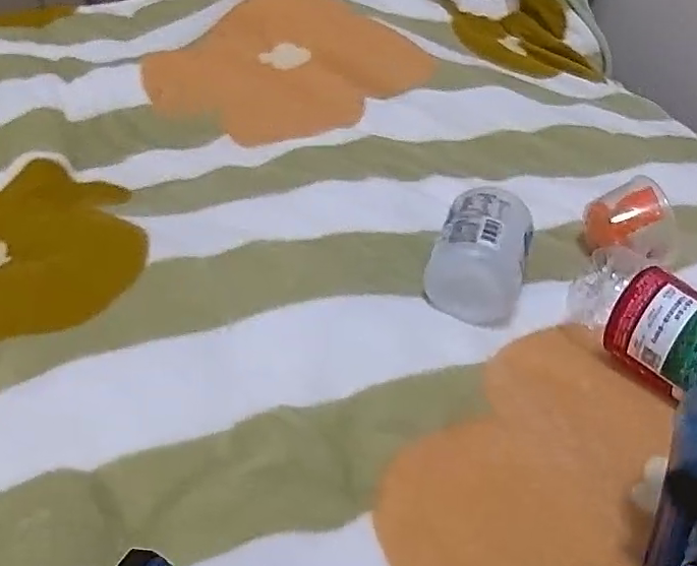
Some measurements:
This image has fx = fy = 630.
Q1. Which is at less depth: pixel 177,79 or pixel 70,450?
A1. pixel 70,450

Q2. how far away is the blanket at 118,416 from pixel 386,285
Report lengths in cm. Digits only.
A2. 20

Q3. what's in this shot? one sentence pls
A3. A striped green and white blanket with big orange and mustard flowers, with a few plastic containers lying on its right side, including a whitish one with a barcode and one with a red and green label.

Q4. What's the distance from my viewpoint to the blanket at 118,416 in cm? Digits only.
A4. 33

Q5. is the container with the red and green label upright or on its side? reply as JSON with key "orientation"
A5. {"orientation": "on its side"}

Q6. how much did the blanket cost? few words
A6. Can't tell from the photo.

